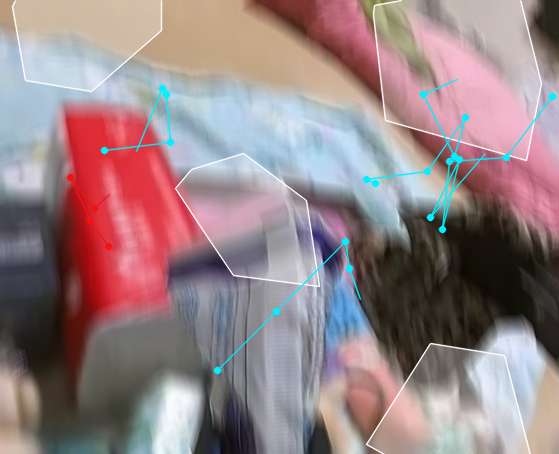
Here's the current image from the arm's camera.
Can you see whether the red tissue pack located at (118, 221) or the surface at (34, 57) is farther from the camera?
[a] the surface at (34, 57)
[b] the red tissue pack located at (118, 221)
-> a
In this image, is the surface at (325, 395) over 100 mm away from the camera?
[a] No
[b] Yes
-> b
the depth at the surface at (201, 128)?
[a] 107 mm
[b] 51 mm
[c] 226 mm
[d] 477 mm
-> d
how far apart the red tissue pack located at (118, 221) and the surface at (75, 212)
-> 24 mm
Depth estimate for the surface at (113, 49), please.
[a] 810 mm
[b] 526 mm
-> b
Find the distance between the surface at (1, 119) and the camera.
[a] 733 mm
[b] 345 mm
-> b
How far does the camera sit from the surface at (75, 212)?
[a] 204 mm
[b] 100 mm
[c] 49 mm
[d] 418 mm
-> a
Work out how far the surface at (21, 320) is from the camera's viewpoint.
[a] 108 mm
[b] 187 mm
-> b
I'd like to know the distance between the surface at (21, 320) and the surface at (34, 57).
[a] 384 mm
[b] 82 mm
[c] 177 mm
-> a
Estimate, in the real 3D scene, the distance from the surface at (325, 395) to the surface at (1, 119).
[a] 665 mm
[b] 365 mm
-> b
